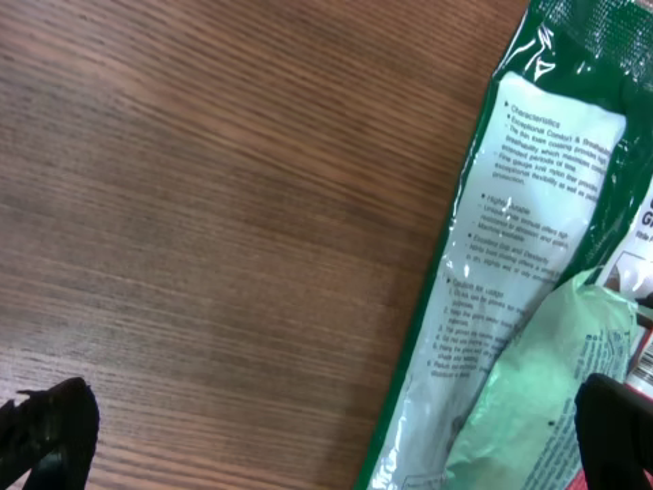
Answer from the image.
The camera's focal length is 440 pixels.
* **alignment offset from the tool axis to the green packet at pixel (619, 172):** Right by 105 mm, up by 24 mm.
* **the green packet at pixel (619, 172) forward separation from the jaw tips along the gripper's pointing direction:** 92 mm.
